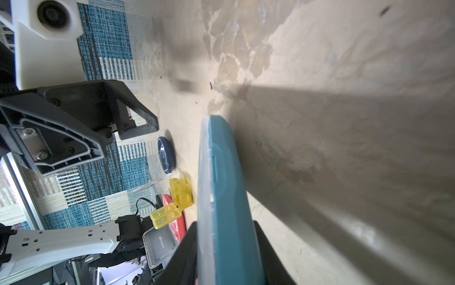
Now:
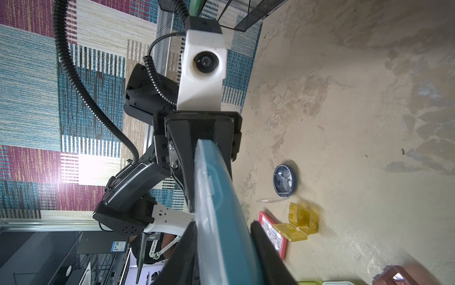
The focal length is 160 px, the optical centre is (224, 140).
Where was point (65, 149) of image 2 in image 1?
out of view
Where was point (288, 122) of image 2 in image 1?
[156, 85]
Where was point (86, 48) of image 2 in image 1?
out of view
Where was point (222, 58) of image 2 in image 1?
moved
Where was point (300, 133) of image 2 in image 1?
[164, 95]
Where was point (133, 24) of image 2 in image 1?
out of view
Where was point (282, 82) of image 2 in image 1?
[142, 35]
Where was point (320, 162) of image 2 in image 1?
[179, 123]
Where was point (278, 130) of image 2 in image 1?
[154, 97]
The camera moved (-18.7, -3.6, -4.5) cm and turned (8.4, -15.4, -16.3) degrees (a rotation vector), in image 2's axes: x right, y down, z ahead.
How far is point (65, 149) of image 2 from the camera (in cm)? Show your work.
In image 1: out of view, so can't triangulate
Estimated depth ≈ 65.8 cm
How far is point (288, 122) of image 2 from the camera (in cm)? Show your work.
In image 1: (156, 85)
Lens distortion: small
With the camera's turn undone = (156, 85) rotated by (-8.4, 15.4, 16.3) degrees = (217, 103)
Parallax in x = 217 − 288 = -71 px
Pixels from centre = 217 − 224 = -7 px
Depth = (focal length × move right − pixels from centre × move ahead) ÷ parallax = (160 × (-18.7) − (-7) × (-4.5)) ÷ (-71) = (-2992 − 31.5) ÷ (-71) = -3023.5 ÷ (-71) = 42.6 cm
